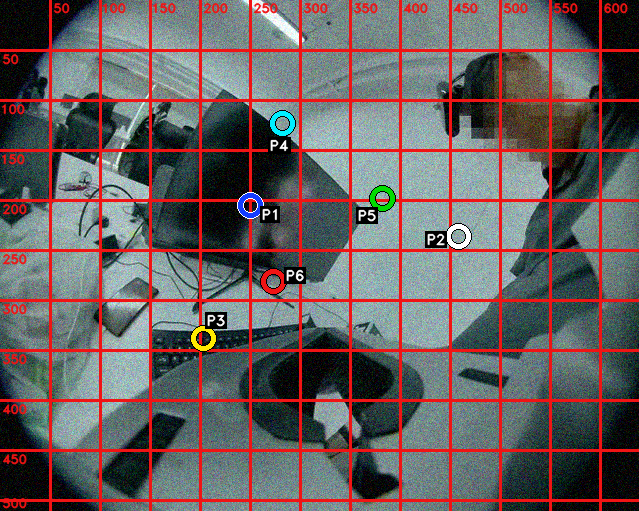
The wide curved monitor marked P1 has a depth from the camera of 337 millimetres.
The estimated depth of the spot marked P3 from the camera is 235 millimetres.
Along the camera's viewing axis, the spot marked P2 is 637 millimetres out.
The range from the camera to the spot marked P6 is 630 millimetres.
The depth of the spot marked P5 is 978 millimetres.
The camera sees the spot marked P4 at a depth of 2288 millimetres.
